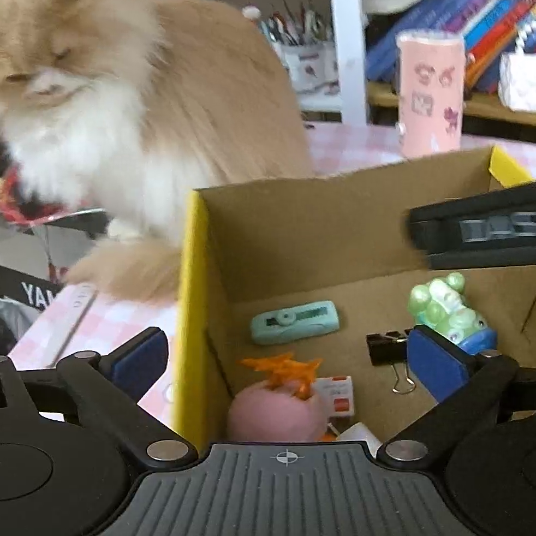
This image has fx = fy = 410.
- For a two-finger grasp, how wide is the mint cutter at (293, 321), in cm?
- ~3 cm
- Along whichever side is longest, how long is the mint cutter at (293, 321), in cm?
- ~7 cm
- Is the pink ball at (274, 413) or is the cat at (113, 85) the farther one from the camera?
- the cat
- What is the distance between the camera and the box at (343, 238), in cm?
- ~32 cm
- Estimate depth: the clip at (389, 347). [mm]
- ~279 mm
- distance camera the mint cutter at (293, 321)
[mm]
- ~304 mm
